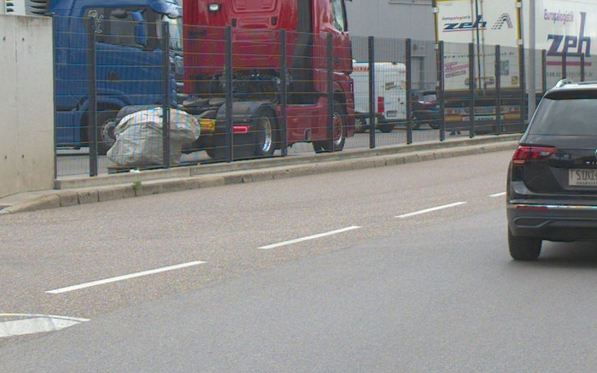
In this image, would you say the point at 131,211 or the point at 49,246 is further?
the point at 131,211

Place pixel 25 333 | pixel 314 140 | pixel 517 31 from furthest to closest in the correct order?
1. pixel 517 31
2. pixel 314 140
3. pixel 25 333

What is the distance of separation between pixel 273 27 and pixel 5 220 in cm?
1549

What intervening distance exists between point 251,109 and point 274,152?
207cm

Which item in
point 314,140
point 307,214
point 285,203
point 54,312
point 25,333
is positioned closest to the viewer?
point 25,333

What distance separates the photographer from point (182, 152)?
1199 inches

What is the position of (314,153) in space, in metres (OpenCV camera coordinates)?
(0.27, -0.55, 34.71)

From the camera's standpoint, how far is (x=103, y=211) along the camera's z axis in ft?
78.5

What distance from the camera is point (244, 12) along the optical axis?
124ft

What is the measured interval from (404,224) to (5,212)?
445 cm

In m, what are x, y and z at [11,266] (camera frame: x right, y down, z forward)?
(-2.39, 0.66, 17.30)

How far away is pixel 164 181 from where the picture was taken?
28.1 metres

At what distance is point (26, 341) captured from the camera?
12590mm

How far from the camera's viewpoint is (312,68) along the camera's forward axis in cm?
3731

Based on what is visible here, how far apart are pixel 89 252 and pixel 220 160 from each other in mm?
17074

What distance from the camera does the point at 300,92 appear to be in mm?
34144

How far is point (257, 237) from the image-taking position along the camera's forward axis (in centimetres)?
2090

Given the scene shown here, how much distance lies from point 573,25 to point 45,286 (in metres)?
46.3

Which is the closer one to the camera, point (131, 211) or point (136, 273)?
point (136, 273)

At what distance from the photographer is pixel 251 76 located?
105 ft

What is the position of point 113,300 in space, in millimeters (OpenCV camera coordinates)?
(-1330, 816, 14927)

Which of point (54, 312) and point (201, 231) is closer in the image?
point (54, 312)

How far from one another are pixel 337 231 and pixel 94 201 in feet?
15.1
